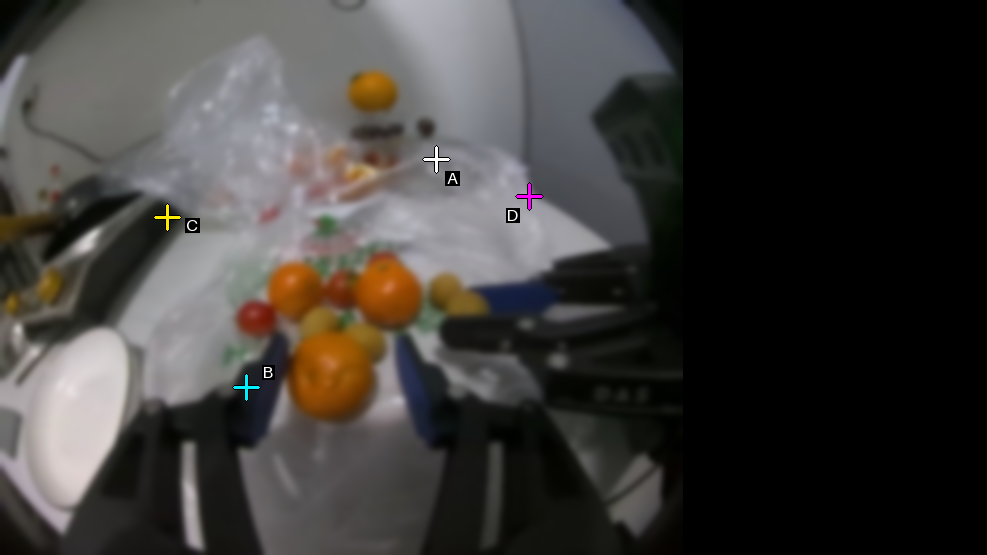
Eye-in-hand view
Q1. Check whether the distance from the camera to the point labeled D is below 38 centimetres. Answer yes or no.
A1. Yes

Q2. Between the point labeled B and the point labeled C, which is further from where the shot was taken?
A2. The point labeled C

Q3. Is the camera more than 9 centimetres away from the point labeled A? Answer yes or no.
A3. Yes

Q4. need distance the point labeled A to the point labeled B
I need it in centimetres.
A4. About 23.1 centimetres

